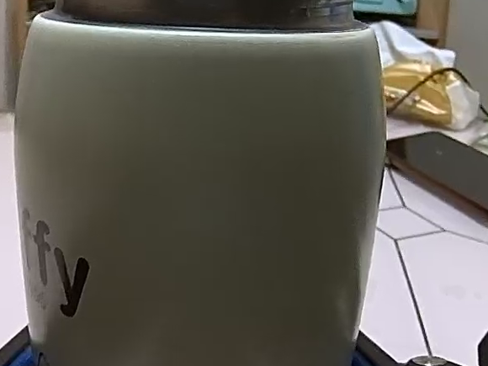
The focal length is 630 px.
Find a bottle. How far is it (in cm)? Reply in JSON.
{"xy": [197, 283], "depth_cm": 8.5}
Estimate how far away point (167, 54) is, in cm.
7.7
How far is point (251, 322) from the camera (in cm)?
8.8
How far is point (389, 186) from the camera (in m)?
0.475
